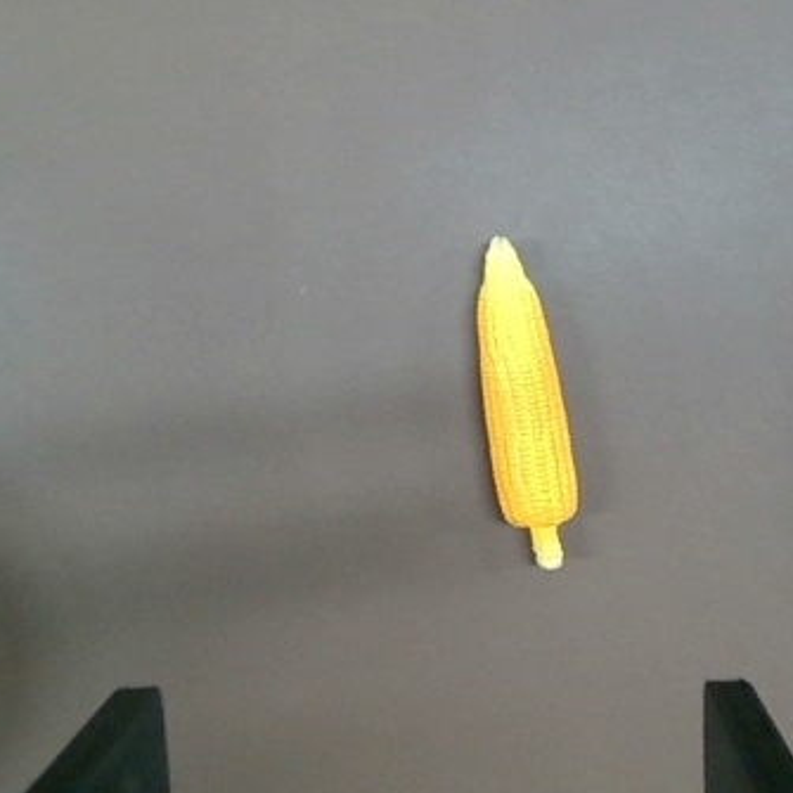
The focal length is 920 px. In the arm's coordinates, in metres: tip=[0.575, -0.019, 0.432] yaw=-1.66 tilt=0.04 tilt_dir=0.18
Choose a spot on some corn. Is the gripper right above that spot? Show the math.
Corn: pixel (521, 403)
Spot straight below the gripper: (482, 401)
Offset right in the image ≈ 0.024 m
Offset up in the image ≈ 0.003 m
Image right, in the arm's axes = (cos(yaw), sin(yaw)) = (cos(-1.66), sin(-1.66)) = (-0.089, -0.996)
Image up, in the arm's axes = (-sin(yaw), cos(yaw)) = (0.996, -0.089)
Move = offset right * image right + offset up * image up = 0.024 * (-0.089, -0.996) + 0.003 * (0.996, -0.089) = (0.001, -0.024) m
Goal = tip + move = (0.575, -0.019) + (0.001, -0.024) = (0.576, -0.043) m
Distance to move = sqrt(0.001^2 + (-0.024)^2) = 0.024 m
Lined up (within 0.02 m)? 0.024 >= 0.02, so no
